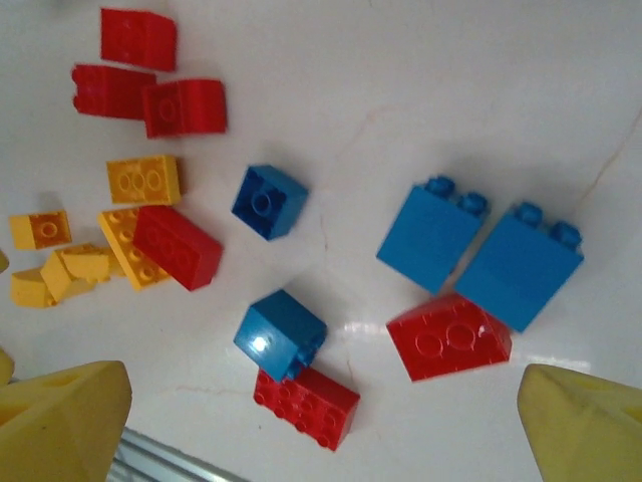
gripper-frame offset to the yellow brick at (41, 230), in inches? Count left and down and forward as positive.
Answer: 9.9, 3.0, 9.6
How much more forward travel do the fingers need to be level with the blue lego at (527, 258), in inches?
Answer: 2.5
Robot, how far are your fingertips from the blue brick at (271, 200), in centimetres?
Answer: 13.7
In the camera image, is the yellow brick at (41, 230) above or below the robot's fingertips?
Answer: Above
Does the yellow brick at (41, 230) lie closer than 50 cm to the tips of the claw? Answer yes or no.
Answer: Yes
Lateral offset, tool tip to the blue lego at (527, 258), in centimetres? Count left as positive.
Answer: -7.8
